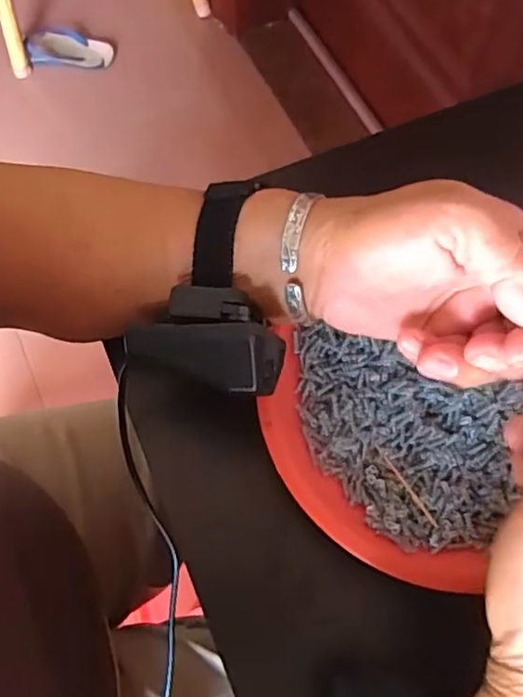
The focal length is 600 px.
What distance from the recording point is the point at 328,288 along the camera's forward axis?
25.6cm

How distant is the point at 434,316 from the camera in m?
0.274

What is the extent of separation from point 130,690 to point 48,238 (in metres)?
0.320

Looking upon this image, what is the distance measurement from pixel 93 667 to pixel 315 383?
25.1 cm

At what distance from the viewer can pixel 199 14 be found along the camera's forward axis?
146.0cm

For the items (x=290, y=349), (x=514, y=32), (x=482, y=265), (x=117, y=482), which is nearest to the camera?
(x=482, y=265)

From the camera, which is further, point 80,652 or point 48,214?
point 80,652

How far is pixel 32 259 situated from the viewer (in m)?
0.295

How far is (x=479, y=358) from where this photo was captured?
24.5cm

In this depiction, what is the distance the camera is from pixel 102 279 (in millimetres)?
287

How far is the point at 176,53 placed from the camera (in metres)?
1.549

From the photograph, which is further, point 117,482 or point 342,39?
point 342,39

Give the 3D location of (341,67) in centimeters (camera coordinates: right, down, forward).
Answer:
(19.8, -69.3, 146.5)

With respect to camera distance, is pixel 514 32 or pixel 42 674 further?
pixel 514 32

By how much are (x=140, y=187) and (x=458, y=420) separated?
20.3 cm

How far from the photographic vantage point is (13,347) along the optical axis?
3.467 ft

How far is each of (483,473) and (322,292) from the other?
132mm

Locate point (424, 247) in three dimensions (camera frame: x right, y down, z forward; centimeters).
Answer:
(6.2, -3.8, 22.7)

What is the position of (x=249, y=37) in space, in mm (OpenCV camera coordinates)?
(-30, -809, 1548)

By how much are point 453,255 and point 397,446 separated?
12.2 cm

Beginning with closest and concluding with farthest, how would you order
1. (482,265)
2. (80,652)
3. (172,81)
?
1. (482,265)
2. (80,652)
3. (172,81)

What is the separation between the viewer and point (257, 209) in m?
0.263

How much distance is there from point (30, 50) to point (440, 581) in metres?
1.489
